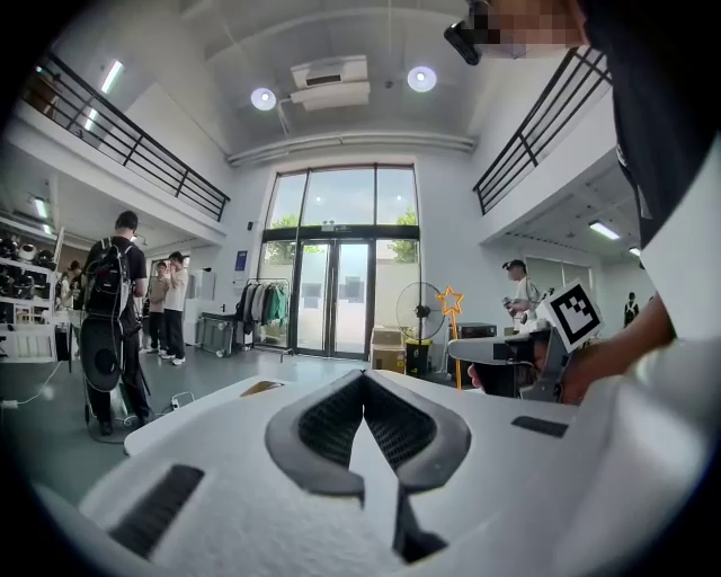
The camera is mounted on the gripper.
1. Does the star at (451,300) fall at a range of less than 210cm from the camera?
No.
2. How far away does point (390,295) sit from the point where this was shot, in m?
3.500m.
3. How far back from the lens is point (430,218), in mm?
3326mm.
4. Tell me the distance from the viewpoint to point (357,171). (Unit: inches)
153.8in.
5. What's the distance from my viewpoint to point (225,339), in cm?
270.5cm.
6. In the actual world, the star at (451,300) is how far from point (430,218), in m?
1.768m.
